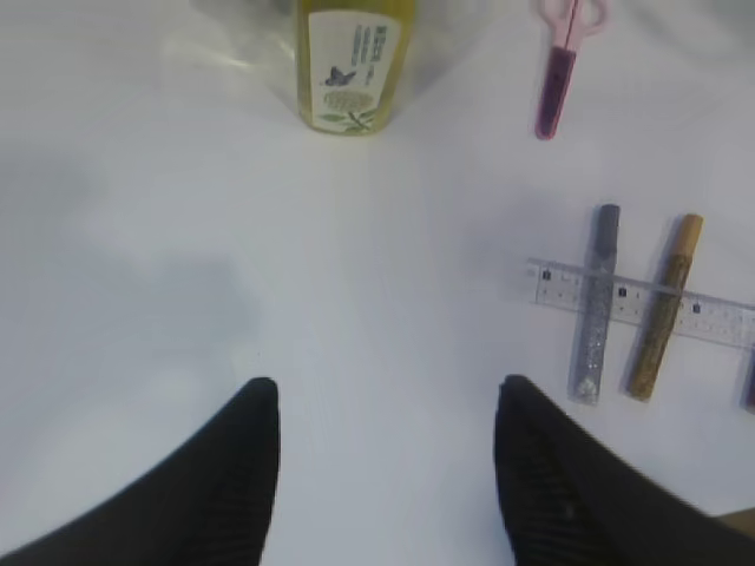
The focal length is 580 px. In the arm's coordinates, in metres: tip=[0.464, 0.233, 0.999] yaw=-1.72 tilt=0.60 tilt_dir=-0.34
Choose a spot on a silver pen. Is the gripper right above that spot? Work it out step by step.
Silver pen: at (598, 291)
Going straight down, the gripper lands at: (331, 401)
Offset right in the picture ≈ 0.168 m
Offset up in the picture ≈ 0.071 m
Picture right, in the arm's axes = (cos(yaw), sin(yaw)) = (cos(-1.72), sin(-1.72)) = (-0.149, -0.989)
Picture up, in the arm's axes = (-sin(yaw), cos(yaw)) = (0.989, -0.149)
Move = offset right × picture right + offset up × picture up = 0.168 × (-0.149, -0.989) + 0.071 × (0.989, -0.149) = (0.045, -0.177) m
Goal = tip + move = (0.464, 0.233) + (0.045, -0.177) = (0.509, 0.056) m
Length of the move = √(0.045² + (-0.177)²) = 0.183 m
Lined up (within 0.02 m)? 0.183 ≥ 0.02, so no
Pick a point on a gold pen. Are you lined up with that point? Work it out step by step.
Gold pen: at (662, 321)
Going straight down, the gripper lands at: (331, 401)
Offset right in the picture ≈ 0.208 m
Offset up in the picture ≈ 0.052 m
Picture right, in the arm's axes = (cos(yaw), sin(yaw)) = (cos(-1.72), sin(-1.72)) = (-0.149, -0.989)
Picture up, in the arm's axes = (-sin(yaw), cos(yaw)) = (0.989, -0.149)
Move = offset right × picture right + offset up × picture up = 0.208 × (-0.149, -0.989) + 0.052 × (0.989, -0.149) = (0.020, -0.213) m
Goal = tip + move = (0.464, 0.233) + (0.020, -0.213) = (0.484, 0.020) m
Length of the move = √(0.020² + (-0.213)²) = 0.214 m
Lined up (within 0.02 m)? 0.214 ≥ 0.02, so no
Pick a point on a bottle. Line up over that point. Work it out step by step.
Bottle: at (352, 41)
Going straight down, the gripper lands at: (331, 401)
Offset right in the picture ≈ -0.001 m
Offset up in the picture ≈ 0.172 m
Picture right, in the arm's axes = (cos(yaw), sin(yaw)) = (cos(-1.72), sin(-1.72)) = (-0.149, -0.989)
Picture up, in the arm's axes = (-sin(yaw), cos(yaw)) = (0.989, -0.149)
Move = offset right × picture right + offset up × picture up = -0.001 × (-0.149, -0.989) + 0.172 × (0.989, -0.149) = (0.170, -0.025) m
Goal = tip + move = (0.464, 0.233) + (0.170, -0.025) = (0.634, 0.208) m
Length of the move = √(0.170² + (-0.025)²) = 0.172 m
Lined up before moving (within 0.02 m)? 0.172 ≥ 0.02, so no
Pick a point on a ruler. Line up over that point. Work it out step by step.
Ruler: at (720, 321)
Going straight down, the gripper lands at: (331, 401)
Offset right in the picture ≈ 0.256 m
Offset up in the picture ≈ 0.056 m
Picture right, in the arm's axes = (cos(yaw), sin(yaw)) = (cos(-1.72), sin(-1.72)) = (-0.149, -0.989)
Picture up, in the arm's axes = (-sin(yaw), cos(yaw)) = (0.989, -0.149)
Move = offset right × picture right + offset up × picture up = 0.256 × (-0.149, -0.989) + 0.056 × (0.989, -0.149) = (0.017, -0.262) m
Goal = tip + move = (0.464, 0.233) + (0.017, -0.262) = (0.481, -0.029) m
Length of the move = √(0.017² + (-0.262)²) = 0.263 m
Lined up before moving (within 0.02 m)? 0.263 ≥ 0.02, so no
